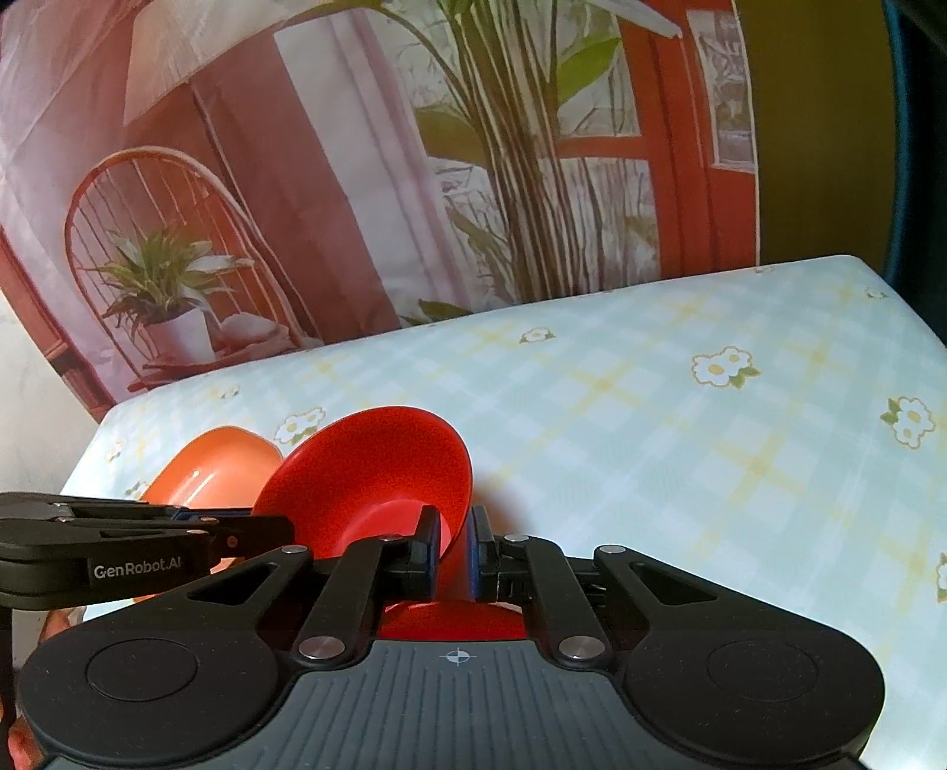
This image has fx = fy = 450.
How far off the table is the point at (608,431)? Its height is 0 centimetres.
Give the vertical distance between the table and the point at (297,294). Its height is 3 centimetres.
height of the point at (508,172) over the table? Its height is 10 centimetres.
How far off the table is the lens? The camera is at 19 centimetres.
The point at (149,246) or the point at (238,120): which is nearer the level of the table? The point at (149,246) is lower.
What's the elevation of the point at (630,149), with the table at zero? It's 11 centimetres up.
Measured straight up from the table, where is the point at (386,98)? It's 20 centimetres up.
